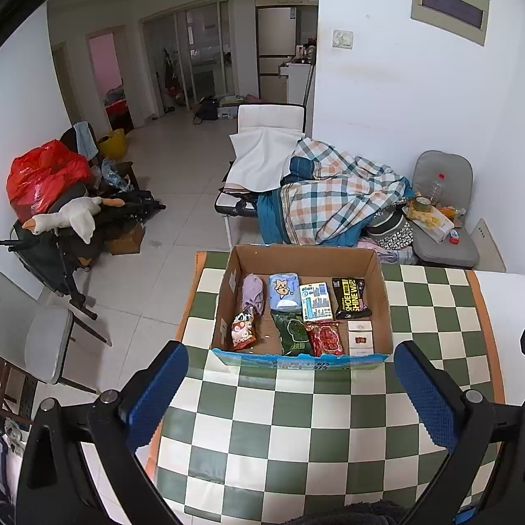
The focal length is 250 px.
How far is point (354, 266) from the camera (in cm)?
61.1
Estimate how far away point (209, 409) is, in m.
0.454
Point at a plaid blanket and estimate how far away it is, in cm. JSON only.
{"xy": [344, 189], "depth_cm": 112.4}
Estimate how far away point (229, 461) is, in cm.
38.8
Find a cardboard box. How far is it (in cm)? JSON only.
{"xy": [316, 264], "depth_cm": 61.1}
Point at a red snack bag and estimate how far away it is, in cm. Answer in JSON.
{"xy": [323, 335], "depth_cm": 51.5}
